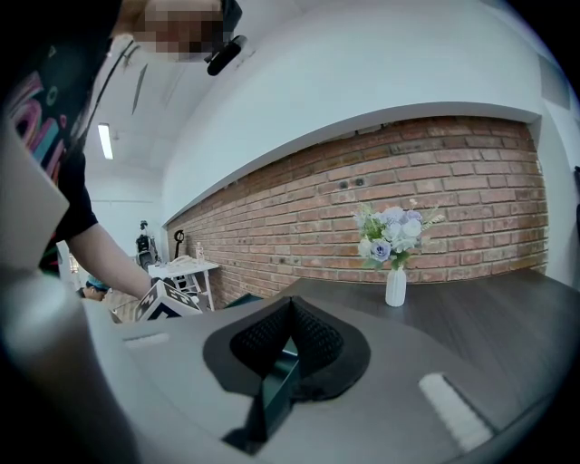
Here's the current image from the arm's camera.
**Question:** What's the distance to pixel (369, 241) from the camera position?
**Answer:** 28.4 cm.

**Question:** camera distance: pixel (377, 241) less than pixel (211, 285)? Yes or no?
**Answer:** Yes.

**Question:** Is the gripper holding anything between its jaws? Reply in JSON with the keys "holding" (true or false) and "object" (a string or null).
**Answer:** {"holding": false, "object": null}

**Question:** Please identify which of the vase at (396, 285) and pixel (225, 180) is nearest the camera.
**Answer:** The vase at (396, 285).

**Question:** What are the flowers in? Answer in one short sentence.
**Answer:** The flowers are in a white vase.

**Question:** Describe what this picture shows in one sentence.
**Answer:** A wide-angle view from a gripper shows a dark tabletop with a bouquet in front of a brick wall, while a person leans in on the left near a block with black-and-white markers.

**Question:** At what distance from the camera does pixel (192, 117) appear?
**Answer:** 143.9 cm.

